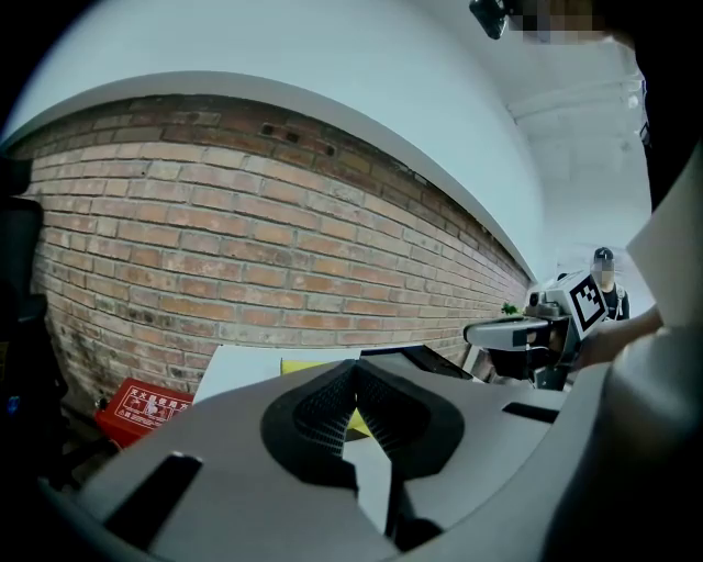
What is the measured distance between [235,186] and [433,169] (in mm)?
605

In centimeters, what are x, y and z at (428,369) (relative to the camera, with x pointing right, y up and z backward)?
(20.0, -23.4, -38.2)

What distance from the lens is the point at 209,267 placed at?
35.0 cm

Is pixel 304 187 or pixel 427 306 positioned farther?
pixel 427 306

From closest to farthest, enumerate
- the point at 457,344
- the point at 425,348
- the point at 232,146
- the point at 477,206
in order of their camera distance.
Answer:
1. the point at 232,146
2. the point at 425,348
3. the point at 477,206
4. the point at 457,344

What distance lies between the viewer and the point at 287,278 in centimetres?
44.4

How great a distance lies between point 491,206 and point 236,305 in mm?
1103

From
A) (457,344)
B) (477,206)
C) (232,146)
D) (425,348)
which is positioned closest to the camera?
(232,146)

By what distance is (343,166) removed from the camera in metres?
0.45

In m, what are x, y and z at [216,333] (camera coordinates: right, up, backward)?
(-0.380, -0.148, -0.378)

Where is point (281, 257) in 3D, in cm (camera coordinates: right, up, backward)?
(-19.2, 6.3, -42.8)

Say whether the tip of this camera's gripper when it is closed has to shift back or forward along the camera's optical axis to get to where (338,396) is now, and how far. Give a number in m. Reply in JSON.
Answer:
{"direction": "back", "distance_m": 0.031}

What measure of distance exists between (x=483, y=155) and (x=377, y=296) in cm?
86.0

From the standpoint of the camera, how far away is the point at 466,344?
3.258ft

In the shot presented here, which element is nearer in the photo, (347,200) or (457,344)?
(347,200)

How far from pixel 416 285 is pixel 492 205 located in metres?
0.58

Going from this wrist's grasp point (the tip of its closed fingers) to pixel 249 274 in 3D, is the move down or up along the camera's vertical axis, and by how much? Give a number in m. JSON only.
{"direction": "up", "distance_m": 0.068}

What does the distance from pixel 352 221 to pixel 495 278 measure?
125.0cm

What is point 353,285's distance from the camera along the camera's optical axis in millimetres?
535

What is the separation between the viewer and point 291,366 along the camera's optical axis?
353mm

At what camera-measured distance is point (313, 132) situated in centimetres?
39.0

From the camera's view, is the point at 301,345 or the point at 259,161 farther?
the point at 301,345

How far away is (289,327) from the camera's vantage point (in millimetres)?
468

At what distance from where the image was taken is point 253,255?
39.6cm

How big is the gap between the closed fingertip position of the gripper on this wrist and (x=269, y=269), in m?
0.40

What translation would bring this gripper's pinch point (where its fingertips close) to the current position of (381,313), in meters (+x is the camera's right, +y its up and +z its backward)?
(0.101, -0.070, -0.496)

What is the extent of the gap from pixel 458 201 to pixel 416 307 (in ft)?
1.68
